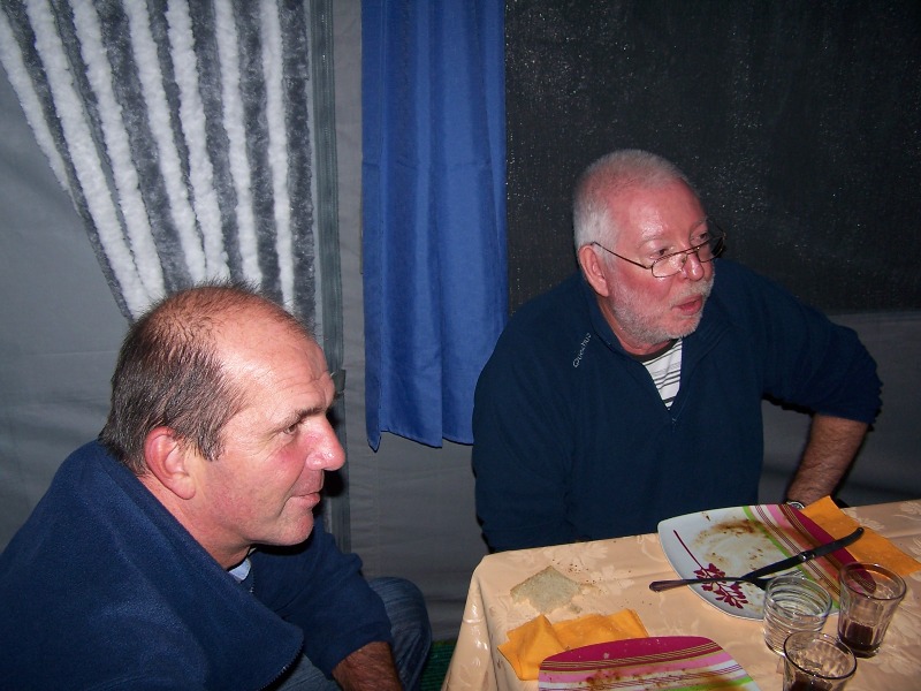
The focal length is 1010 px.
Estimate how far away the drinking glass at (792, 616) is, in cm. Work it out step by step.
Opposite edges: (782, 575), (782, 654)
Actual size ≈ 8.7 cm
Size in the image = 654 - 575 = 79 px
Distance = focal length · actual size / size in the image = 1010 · 8.7 / 79 = 111.2 cm
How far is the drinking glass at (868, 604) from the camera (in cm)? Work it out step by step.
Opposite edges: (869, 563), (869, 657)
Actual size ≈ 10.4 cm
Size in the image = 657 - 563 = 94 px
Distance = focal length · actual size / size in the image = 1010 · 10.4 / 94 = 111.7 cm
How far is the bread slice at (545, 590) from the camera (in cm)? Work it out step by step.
Opposite edges: (510, 592), (581, 588)
Actual size ≈ 8.3 cm
Size in the image = √((581 - 510)² + (592 - 588)²) = 71 px
Distance = focal length · actual size / size in the image = 1010 · 8.3 / 71 = 118.1 cm
